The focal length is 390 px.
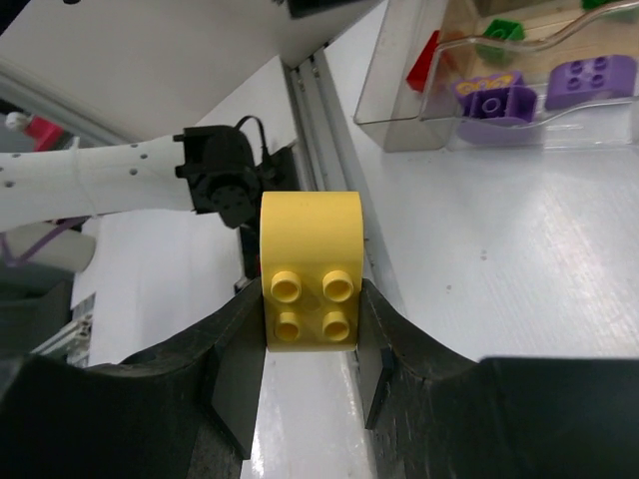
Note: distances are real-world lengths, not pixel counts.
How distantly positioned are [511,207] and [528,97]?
0.303 feet

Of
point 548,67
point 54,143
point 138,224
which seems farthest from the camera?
point 54,143

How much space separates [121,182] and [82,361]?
0.48 m

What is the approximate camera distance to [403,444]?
64 mm

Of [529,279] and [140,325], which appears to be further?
[140,325]

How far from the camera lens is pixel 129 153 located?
0.37m

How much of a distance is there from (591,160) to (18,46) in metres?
0.70

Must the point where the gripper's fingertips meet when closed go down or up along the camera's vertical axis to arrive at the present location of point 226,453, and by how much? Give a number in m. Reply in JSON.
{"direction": "down", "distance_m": 0.029}

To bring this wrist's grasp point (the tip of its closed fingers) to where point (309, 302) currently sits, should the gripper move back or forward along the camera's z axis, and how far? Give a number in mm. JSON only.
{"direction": "back", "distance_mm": 24}

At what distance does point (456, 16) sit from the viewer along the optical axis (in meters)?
0.38

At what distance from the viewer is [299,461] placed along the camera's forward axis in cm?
36.9

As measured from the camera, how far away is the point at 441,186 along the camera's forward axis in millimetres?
382

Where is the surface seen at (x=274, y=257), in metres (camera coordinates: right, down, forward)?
(-0.016, 0.006, 0.118)

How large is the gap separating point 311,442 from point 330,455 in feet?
0.08

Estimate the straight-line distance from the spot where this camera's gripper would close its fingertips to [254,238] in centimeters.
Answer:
37.6

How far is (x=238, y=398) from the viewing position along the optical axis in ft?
0.31

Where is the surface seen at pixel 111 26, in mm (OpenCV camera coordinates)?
(-300, -291, 536)

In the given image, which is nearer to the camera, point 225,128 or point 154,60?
point 225,128

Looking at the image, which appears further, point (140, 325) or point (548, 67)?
point (140, 325)

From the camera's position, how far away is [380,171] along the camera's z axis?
43.4 cm

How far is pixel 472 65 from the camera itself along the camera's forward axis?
0.37m

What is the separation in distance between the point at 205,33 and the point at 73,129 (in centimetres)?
26.9

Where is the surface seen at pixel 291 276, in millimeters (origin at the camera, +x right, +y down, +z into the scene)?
(-11, 12, 118)

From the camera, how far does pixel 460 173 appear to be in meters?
0.37

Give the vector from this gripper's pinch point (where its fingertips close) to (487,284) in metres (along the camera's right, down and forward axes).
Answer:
(0.139, 0.021, 0.176)

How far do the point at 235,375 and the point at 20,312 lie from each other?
7.565 feet

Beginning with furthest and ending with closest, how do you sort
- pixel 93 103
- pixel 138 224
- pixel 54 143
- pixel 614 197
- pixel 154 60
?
pixel 54 143
pixel 138 224
pixel 93 103
pixel 154 60
pixel 614 197
